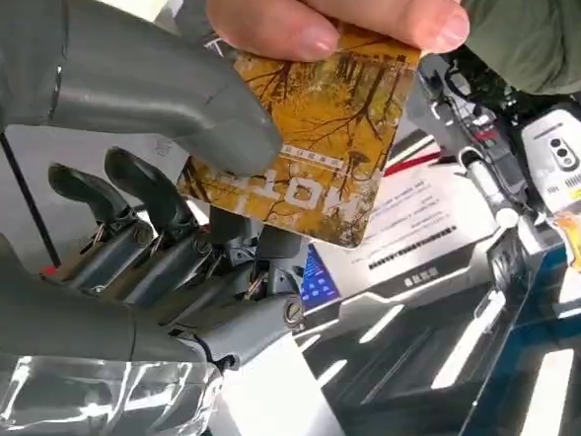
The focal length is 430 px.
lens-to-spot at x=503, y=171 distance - 1.86m
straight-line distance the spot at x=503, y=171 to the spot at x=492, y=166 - 0.05m
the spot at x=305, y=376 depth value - 3.61m
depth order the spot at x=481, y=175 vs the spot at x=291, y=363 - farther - the spot at x=291, y=363
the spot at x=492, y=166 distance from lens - 1.87m
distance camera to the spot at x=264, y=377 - 3.38m
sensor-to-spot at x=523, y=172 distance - 1.80m
